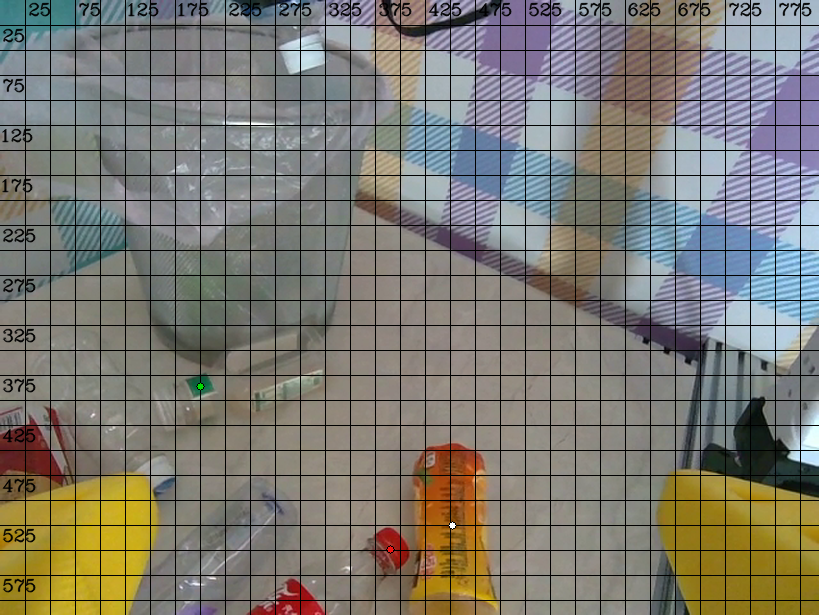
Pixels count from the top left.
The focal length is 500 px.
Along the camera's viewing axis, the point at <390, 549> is 0.37 m out.
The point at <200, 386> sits 0.40 m from the gripper's fingertips.
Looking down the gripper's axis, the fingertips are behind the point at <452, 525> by 0.20 m.
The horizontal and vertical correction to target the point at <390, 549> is 0.01 m left and 0.25 m down.
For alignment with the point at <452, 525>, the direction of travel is right.
